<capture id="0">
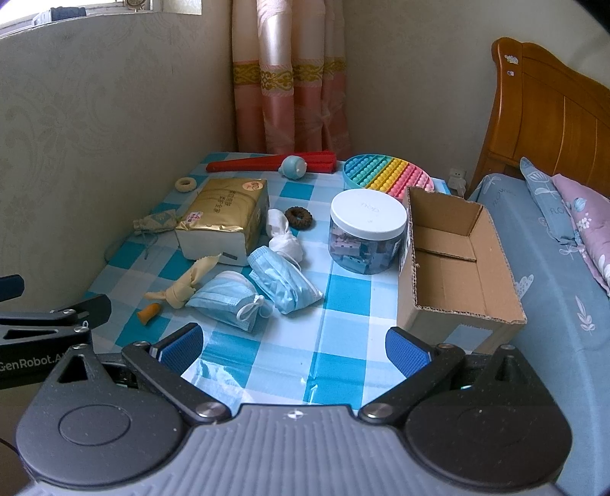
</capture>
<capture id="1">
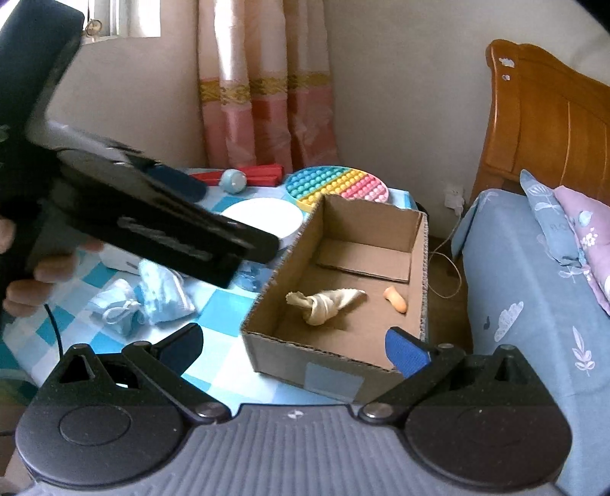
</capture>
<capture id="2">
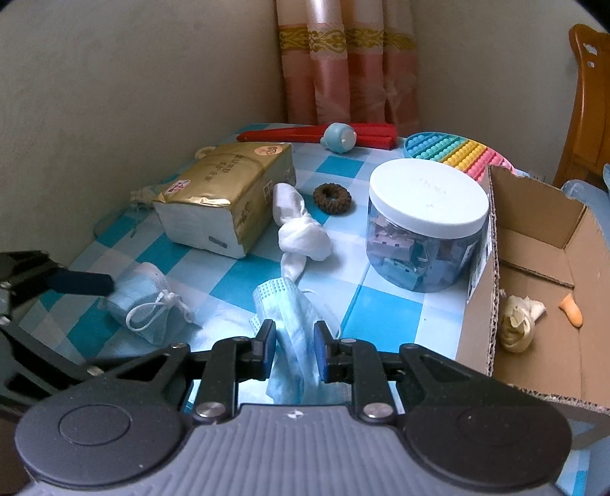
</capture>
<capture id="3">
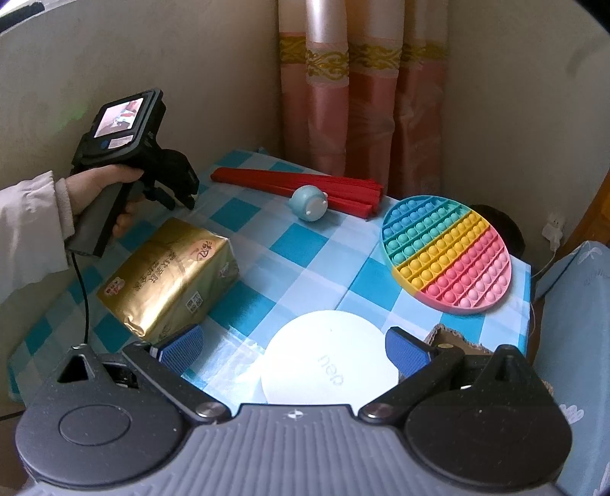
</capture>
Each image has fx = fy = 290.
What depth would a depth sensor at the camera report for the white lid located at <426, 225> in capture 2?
approximately 6.6in
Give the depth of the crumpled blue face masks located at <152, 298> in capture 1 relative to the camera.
approximately 10.6in
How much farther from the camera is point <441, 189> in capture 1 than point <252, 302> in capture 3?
31.7in
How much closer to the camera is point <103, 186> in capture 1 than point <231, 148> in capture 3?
16.9in
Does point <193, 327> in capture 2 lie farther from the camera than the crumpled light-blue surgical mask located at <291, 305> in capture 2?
yes
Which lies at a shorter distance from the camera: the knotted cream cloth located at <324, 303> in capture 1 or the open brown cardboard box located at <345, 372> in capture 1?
the open brown cardboard box
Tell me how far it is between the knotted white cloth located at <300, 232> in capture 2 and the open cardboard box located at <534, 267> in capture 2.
approximately 9.0in
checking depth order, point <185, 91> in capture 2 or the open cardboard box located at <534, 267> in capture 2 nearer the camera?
the open cardboard box located at <534, 267> in capture 2
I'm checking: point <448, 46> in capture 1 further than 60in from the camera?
no
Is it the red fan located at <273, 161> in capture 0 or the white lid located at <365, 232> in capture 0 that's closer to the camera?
the white lid
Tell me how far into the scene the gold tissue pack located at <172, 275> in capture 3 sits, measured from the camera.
approximately 9.8in
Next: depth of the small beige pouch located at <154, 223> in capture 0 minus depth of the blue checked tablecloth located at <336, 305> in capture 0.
approximately 3.1in
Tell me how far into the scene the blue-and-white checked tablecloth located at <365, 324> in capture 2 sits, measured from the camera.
approximately 7.6in
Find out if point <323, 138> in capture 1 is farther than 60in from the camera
no
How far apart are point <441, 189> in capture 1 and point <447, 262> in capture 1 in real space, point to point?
approximately 12.6in
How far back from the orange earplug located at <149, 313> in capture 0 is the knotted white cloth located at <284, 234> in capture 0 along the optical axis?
approximately 2.6in
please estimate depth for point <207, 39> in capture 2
approximately 14.0in
